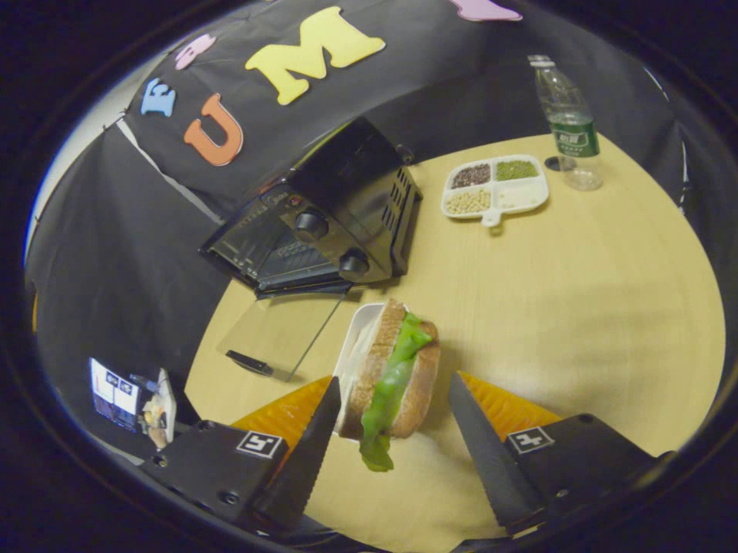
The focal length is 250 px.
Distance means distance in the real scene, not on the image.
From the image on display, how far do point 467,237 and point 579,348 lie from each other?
21.3 centimetres

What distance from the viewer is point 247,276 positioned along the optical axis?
0.46 m

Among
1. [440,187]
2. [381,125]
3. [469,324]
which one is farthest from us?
[381,125]

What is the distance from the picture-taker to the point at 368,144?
0.949ft

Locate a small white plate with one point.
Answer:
[356, 338]

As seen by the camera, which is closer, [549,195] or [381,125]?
[549,195]

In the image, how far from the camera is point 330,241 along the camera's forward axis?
10.12 inches

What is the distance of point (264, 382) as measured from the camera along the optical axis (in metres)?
0.37

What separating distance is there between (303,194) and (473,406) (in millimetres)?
218

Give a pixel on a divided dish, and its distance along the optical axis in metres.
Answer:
(494, 187), 0.302 metres

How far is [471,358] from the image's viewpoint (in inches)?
8.13

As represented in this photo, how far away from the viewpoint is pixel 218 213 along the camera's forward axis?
1.02 m

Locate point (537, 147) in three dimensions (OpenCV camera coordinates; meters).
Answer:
(0.315, -0.287, 0.326)

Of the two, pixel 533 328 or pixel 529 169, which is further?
pixel 529 169

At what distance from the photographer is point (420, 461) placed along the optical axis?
161 millimetres

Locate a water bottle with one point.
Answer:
(568, 123)

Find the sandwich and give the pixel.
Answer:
[392, 369]

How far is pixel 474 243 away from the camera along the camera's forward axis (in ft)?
0.97

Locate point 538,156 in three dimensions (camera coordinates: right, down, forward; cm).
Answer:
(29.8, -25.2, 31.3)

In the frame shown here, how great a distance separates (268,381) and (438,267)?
0.35 m

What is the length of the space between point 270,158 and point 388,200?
1.943 ft
